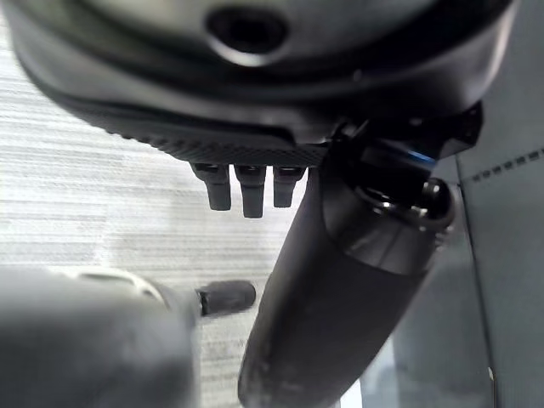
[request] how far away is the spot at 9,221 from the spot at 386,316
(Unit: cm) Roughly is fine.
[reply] ~72 centimeters
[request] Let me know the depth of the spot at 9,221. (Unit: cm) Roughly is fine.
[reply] ~50 centimeters
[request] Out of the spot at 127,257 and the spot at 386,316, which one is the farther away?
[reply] The spot at 127,257
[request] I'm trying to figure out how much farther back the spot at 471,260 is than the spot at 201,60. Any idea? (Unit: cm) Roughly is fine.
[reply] ~53 centimeters
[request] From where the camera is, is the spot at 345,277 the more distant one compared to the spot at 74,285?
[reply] No
